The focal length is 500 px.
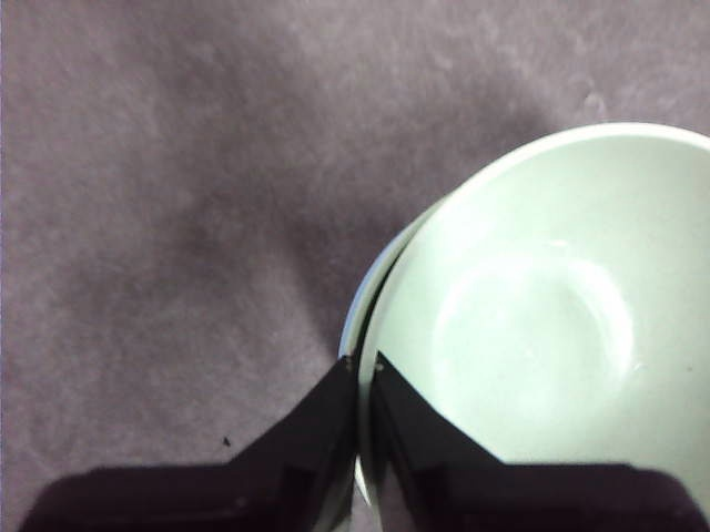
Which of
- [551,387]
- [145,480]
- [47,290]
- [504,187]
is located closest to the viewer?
[145,480]

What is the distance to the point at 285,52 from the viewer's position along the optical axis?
241 mm

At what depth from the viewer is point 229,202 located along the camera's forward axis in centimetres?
23.0

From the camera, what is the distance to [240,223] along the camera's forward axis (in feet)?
0.751

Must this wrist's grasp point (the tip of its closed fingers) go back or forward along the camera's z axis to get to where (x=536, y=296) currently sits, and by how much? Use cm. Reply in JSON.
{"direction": "forward", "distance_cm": 3.7}

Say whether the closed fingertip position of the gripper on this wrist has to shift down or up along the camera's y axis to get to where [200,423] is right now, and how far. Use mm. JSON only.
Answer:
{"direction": "down", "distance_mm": 41}

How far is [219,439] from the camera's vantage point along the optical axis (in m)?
0.217

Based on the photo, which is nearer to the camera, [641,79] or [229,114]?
[229,114]

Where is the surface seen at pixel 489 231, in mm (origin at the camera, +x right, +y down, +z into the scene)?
(39, -11, 154)

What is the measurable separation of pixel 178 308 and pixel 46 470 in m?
0.084

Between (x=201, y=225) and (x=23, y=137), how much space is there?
8.7 cm

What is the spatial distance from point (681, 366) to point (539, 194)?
2.97 inches

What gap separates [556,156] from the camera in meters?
0.134

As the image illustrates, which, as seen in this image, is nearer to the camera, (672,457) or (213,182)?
(672,457)

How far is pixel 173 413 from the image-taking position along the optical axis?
21.6cm

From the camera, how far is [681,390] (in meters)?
0.162

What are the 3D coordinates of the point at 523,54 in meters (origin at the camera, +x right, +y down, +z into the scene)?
(0.080, -0.106, 0.252)

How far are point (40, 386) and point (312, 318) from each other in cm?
11.7

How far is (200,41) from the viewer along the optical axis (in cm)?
23.7

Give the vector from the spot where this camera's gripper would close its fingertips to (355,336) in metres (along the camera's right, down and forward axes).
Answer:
(-0.002, -0.006, 0.014)

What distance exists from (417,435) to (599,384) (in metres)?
0.110

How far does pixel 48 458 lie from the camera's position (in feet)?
0.688

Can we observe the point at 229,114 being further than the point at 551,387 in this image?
Yes

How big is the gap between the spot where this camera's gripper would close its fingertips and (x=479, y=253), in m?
0.056

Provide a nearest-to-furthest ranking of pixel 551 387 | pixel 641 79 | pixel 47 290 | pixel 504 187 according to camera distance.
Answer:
1. pixel 504 187
2. pixel 551 387
3. pixel 47 290
4. pixel 641 79

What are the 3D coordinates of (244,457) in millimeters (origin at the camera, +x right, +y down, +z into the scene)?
(-19, 30, 81)

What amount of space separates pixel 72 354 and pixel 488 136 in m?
0.212
